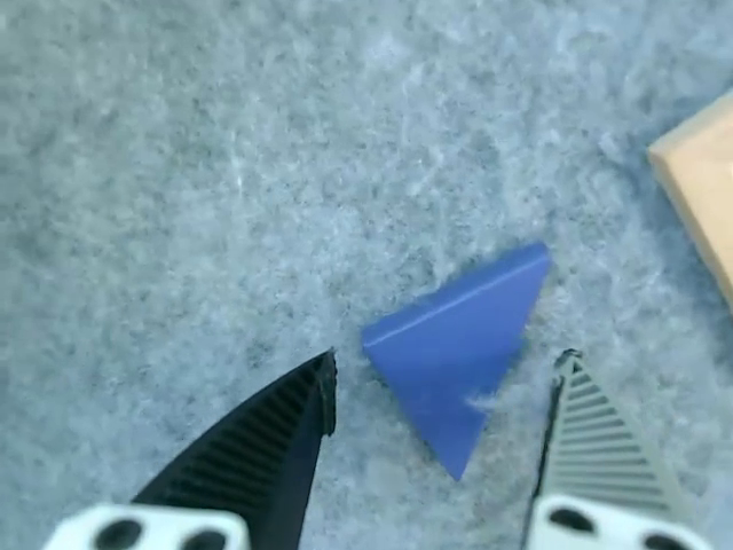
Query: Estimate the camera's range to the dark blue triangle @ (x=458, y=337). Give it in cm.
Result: 11.6 centimetres.
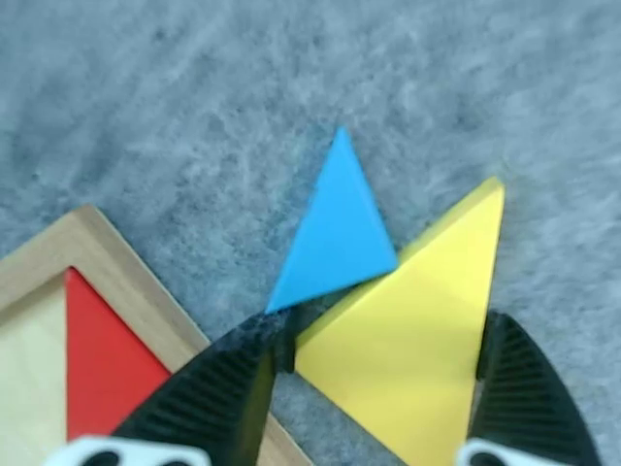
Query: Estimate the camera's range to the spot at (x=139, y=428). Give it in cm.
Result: 7.7 centimetres.
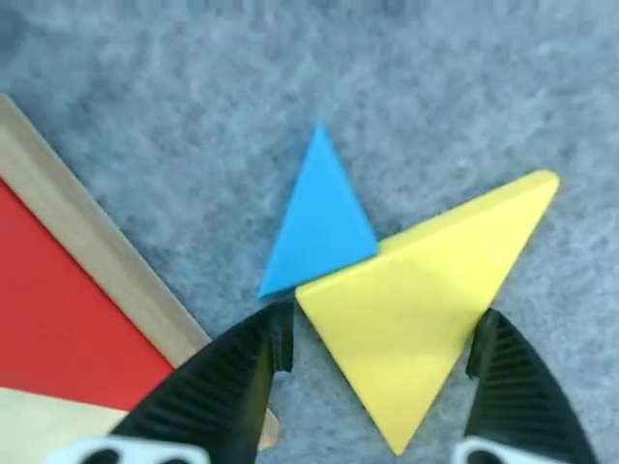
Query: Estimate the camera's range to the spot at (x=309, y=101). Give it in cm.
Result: 10.1 centimetres.
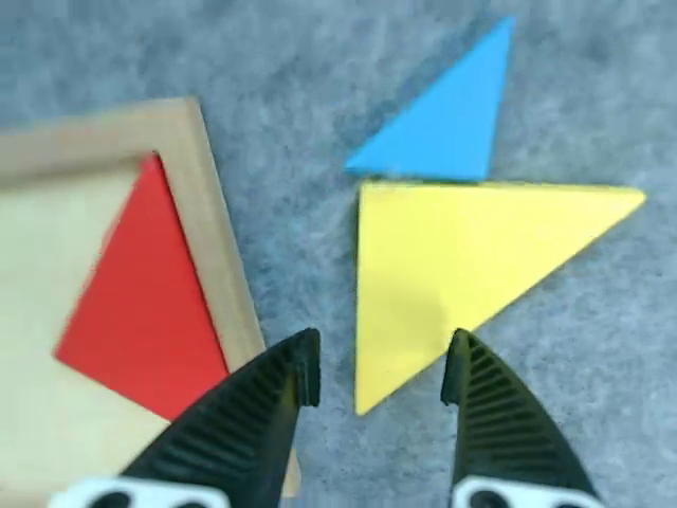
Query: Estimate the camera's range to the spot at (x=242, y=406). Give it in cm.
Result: 9.2 centimetres.
